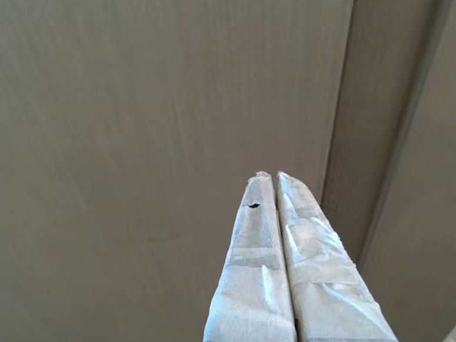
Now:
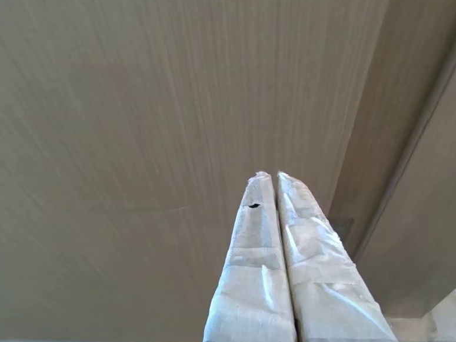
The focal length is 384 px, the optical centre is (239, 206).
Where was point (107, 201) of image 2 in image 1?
[122, 230]
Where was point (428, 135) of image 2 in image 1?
[398, 176]
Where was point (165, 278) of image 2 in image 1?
[167, 313]
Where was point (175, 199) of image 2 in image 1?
[181, 228]
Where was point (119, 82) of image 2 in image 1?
[141, 123]
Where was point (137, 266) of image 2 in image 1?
[142, 299]
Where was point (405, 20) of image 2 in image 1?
[368, 81]
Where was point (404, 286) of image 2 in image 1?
[397, 332]
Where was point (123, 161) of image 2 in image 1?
[138, 191]
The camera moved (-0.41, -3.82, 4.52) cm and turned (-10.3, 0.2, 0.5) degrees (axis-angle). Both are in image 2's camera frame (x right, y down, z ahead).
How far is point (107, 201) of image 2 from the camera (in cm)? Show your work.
Match in image 1: (122, 230)
Lens distortion: small
Corrected for the turn = (122, 230) rotated by (10.3, -0.2, -0.5) degrees = (120, 162)
Parallax in y = 162 − 201 = -39 px
Pixels from centre = 162 − 206 = -44 px
Depth = (focal length × move down − pixels from centre × move ahead) ÷ parallax = (384 × (-3.82) − (-44) × 4.52) ÷ (-39) = (-1466.88 − (-198.88)) ÷ (-39) = -1268 ÷ (-39) = 32.5 cm
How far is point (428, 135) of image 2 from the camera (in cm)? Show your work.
Match in image 1: (398, 176)
Lens distortion: small
Corrected for the turn = (398, 176) rotated by (10.3, -0.2, -0.5) degrees = (401, 103)
Parallax in y = 103 − 135 = -32 px
Pixels from centre = 103 − 206 = -103 px
Depth = (focal length × move down − pixels from centre × move ahead) ÷ parallax = (384 × (-3.82) − (-103) × 4.52) ÷ (-32) = (-1466.88 − (-465.56)) ÷ (-32) = -1001.32 ÷ (-32) = 31.3 cm
